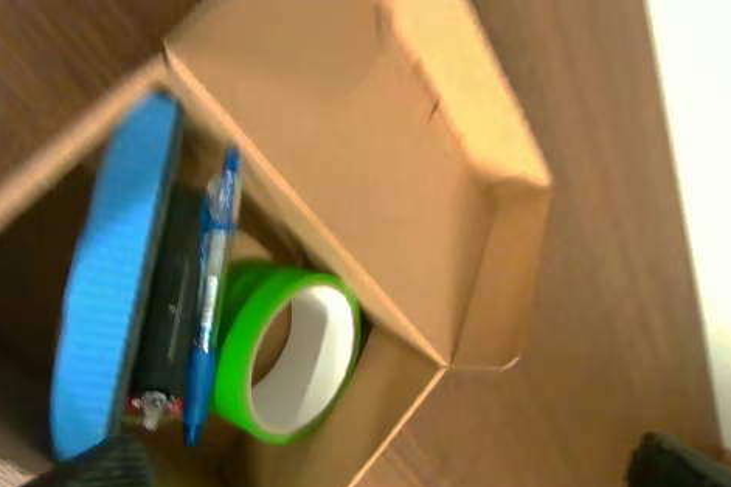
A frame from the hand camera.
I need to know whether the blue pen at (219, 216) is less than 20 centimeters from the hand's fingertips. Yes.
